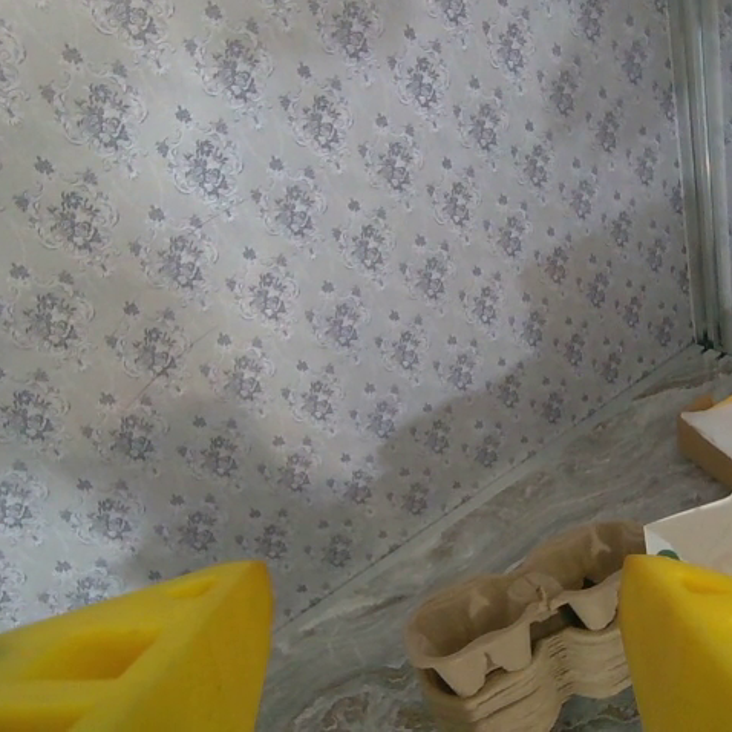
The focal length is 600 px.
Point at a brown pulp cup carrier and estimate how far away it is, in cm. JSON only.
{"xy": [533, 662], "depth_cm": 44.4}
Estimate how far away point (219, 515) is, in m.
0.638
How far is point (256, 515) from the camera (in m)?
0.661
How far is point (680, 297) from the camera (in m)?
0.918
